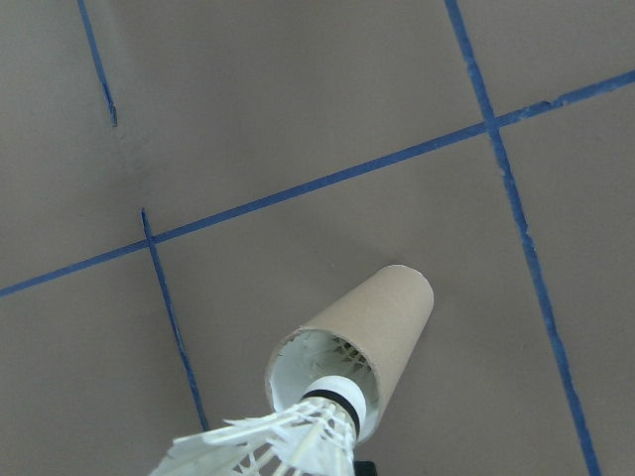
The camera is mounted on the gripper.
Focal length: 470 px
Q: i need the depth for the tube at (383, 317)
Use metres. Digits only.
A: 0.291
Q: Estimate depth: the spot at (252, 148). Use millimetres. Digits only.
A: 504
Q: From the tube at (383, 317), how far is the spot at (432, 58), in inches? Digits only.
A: 10.6
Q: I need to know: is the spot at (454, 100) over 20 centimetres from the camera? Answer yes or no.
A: Yes.
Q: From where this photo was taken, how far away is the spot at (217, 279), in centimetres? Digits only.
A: 53.4
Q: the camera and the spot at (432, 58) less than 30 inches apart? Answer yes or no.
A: Yes.
